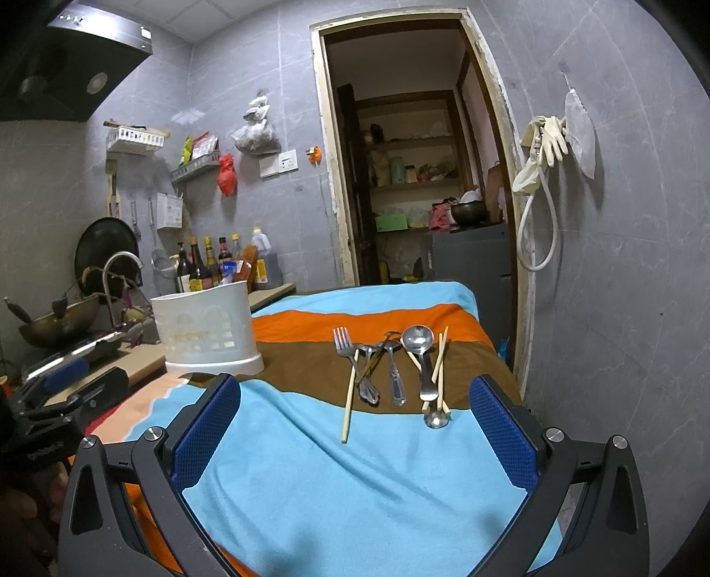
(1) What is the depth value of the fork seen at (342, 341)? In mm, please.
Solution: 400 mm
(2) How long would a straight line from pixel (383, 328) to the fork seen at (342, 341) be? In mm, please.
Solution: 96 mm
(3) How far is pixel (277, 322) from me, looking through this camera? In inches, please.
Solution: 22.3 in
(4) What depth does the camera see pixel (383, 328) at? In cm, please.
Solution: 46.7 cm
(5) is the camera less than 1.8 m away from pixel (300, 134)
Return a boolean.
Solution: True
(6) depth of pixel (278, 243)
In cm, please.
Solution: 108.5 cm
